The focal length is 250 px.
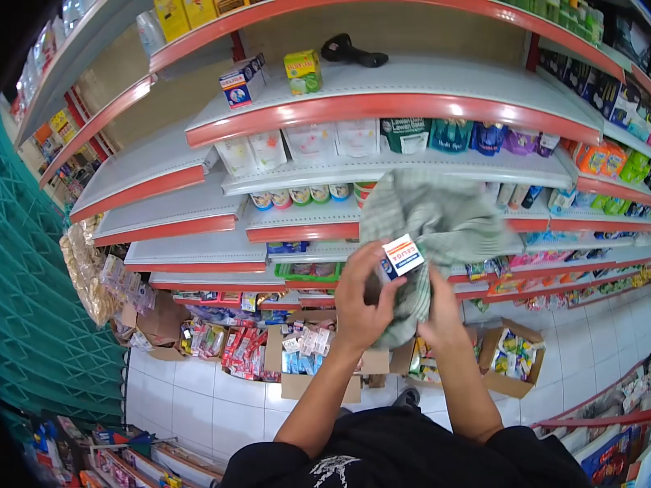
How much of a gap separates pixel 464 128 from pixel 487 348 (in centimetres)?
112.3

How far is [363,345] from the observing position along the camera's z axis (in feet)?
0.973

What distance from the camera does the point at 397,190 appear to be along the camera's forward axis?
31.5cm

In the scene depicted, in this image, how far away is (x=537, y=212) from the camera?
0.522m

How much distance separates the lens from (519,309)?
3.792 ft

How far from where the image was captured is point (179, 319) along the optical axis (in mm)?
1434

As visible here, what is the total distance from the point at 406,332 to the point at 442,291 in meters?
0.076

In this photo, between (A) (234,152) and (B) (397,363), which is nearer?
(A) (234,152)

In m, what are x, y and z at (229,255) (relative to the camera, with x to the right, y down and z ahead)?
(-0.345, 0.040, 0.852)

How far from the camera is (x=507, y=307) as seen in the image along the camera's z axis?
1178 mm

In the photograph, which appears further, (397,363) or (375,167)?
(397,363)

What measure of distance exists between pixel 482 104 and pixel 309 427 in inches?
26.31

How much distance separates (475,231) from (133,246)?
1.430 m

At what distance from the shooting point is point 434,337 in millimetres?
286

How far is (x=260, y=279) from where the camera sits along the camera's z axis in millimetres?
908

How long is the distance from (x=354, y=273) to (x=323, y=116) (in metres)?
0.331

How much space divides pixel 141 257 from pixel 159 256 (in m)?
0.170

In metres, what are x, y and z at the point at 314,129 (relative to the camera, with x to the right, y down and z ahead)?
(-0.025, -0.227, 0.460)

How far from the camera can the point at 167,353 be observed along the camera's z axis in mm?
1460

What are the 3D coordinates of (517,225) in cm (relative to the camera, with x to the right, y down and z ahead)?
(62.3, -6.6, 64.0)
